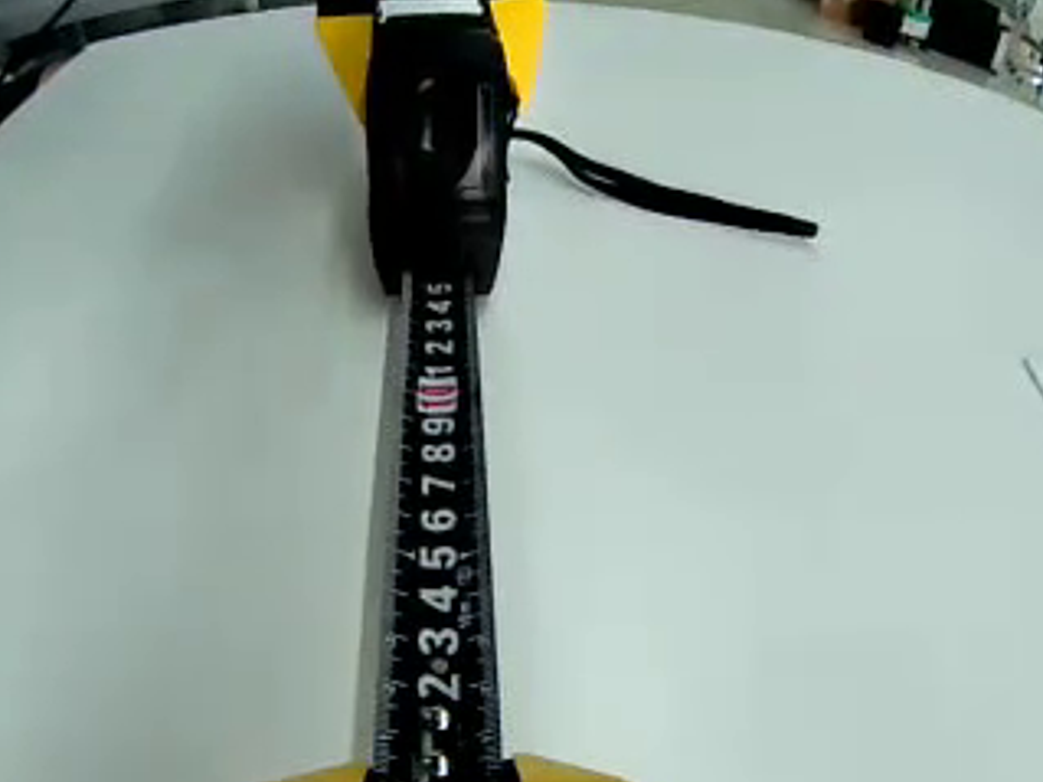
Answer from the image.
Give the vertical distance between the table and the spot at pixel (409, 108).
around 68 mm
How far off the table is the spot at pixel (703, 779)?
around 0 mm
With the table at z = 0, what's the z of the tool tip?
around 16 mm
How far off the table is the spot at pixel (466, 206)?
around 42 mm
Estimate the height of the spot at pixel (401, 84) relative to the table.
around 74 mm
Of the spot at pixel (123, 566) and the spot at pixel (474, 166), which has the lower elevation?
the spot at pixel (123, 566)
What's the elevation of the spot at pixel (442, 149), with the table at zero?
around 59 mm
